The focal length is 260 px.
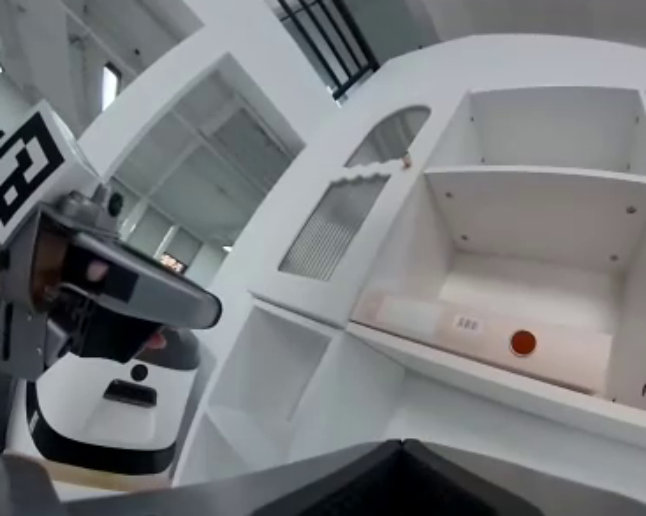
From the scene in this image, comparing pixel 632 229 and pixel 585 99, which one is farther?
pixel 585 99

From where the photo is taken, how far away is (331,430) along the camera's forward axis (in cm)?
35.4

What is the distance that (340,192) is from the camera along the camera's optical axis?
57.0 centimetres

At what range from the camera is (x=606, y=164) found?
0.39 meters

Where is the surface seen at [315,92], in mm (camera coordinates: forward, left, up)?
(1725, 93, 1083)

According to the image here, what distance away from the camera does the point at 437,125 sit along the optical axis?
498 mm

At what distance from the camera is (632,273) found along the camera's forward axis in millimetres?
248

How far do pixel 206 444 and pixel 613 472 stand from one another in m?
0.73

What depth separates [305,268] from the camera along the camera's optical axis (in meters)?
0.49

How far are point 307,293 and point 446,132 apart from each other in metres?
0.41

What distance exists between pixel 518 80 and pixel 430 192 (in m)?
0.92

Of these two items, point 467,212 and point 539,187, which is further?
point 467,212

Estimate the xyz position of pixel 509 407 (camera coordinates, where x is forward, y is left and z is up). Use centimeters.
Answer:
(32.4, -30.6, -24.9)

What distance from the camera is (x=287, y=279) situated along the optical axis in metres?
0.50

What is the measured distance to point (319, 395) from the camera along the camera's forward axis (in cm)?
33.5

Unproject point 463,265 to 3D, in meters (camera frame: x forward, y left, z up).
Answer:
(0.540, -0.309, -0.006)

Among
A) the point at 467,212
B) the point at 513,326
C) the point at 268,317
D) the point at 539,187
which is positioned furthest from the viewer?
the point at 268,317

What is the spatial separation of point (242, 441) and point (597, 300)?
704mm

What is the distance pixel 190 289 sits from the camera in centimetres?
19.6

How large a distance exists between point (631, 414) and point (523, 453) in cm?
26.6

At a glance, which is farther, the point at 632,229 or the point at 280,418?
the point at 280,418

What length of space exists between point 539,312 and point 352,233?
1.244ft

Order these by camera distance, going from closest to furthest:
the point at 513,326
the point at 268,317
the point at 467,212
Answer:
the point at 513,326 → the point at 467,212 → the point at 268,317
